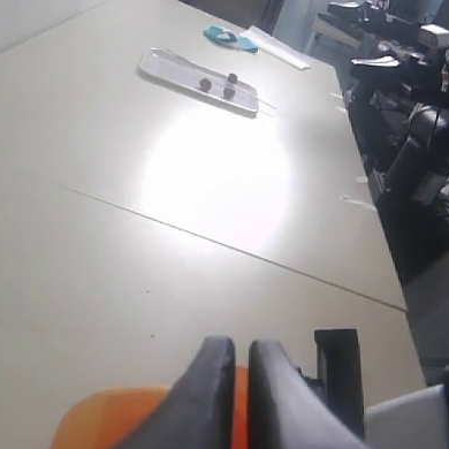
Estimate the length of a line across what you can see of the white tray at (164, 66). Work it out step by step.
True size ≈ 29.5 cm
Edge pixels: (143, 56), (258, 105)
Size in pixels = √((258 − 143)² + (105 − 56)²) = 125 px
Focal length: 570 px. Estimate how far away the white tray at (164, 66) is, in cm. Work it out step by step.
Distance from the camera = focal length × true size ÷ size in pixels = 570 × 29.5 ÷ 125 = 134.5 cm
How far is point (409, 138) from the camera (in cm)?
113.4
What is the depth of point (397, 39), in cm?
164.7
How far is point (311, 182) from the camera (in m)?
1.120
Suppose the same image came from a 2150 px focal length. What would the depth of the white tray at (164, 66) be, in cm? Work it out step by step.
Distance from the camera = focal length × true size ÷ size in pixels = 2150 × 29.5 ÷ 125 = 507.4 cm
